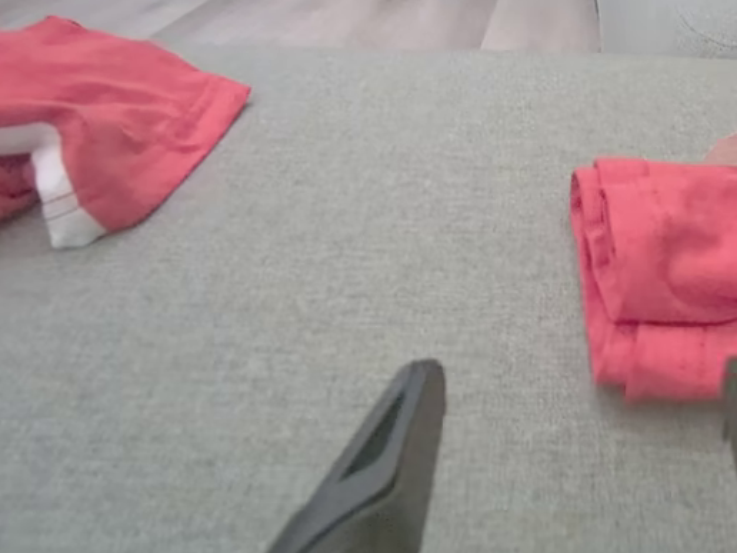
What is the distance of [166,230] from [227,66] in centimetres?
18.4

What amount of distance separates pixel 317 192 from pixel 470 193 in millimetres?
55

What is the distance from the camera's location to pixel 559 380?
0.590 ft

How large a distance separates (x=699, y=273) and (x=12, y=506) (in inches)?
6.79

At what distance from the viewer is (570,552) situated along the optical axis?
0.144 meters

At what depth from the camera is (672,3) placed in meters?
0.655

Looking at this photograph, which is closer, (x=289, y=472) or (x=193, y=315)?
(x=289, y=472)

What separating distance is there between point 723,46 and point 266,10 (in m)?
1.519

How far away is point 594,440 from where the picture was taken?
163 millimetres

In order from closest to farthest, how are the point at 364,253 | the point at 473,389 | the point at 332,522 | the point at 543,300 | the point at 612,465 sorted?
the point at 332,522 → the point at 612,465 → the point at 473,389 → the point at 543,300 → the point at 364,253

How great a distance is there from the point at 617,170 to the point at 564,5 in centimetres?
183.9

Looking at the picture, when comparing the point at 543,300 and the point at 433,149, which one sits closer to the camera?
the point at 543,300

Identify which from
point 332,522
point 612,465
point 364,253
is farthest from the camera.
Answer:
point 364,253

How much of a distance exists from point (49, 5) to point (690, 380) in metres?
2.151

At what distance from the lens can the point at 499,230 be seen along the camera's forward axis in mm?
236

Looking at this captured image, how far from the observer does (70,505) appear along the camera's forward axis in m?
0.179

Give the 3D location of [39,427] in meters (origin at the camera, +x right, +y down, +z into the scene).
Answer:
(-0.079, 0.038, 0.199)

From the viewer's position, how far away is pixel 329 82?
379mm

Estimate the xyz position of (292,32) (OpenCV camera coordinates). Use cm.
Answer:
(-16.0, -55.1, 173.2)

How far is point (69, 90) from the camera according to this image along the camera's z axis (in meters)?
0.311

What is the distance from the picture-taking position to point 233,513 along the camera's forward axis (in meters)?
0.169

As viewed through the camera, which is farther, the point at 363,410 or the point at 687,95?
the point at 687,95

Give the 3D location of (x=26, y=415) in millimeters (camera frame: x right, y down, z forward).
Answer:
(-84, 36, 204)
